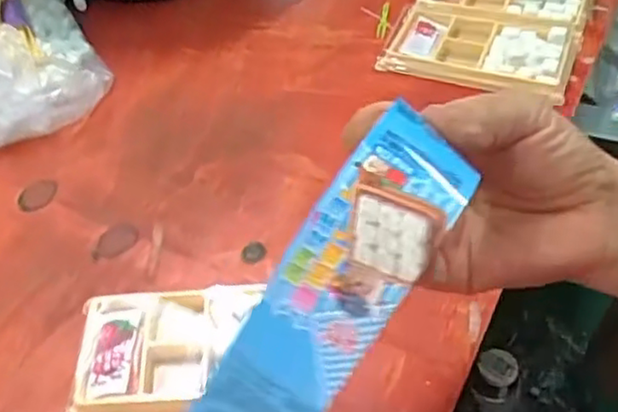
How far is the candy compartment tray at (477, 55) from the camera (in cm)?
51.4
